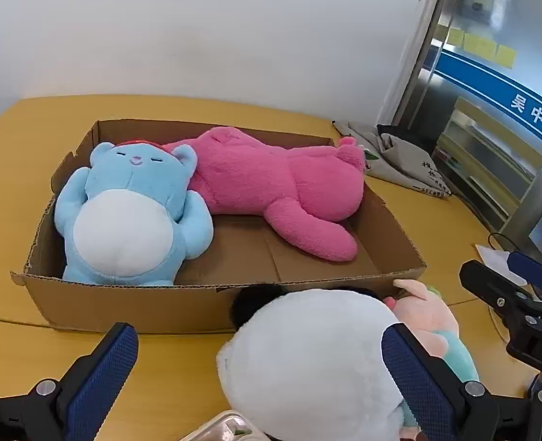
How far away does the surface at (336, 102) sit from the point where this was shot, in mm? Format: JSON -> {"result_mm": 985}
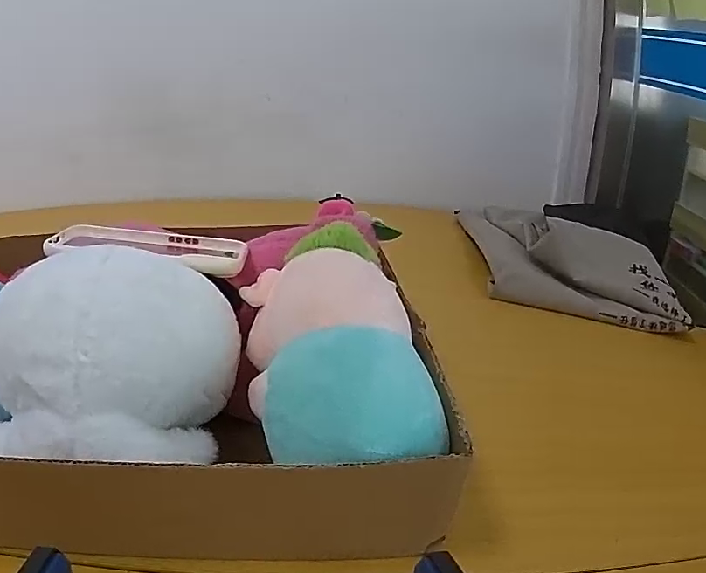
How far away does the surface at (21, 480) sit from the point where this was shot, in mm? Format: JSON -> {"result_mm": 221}
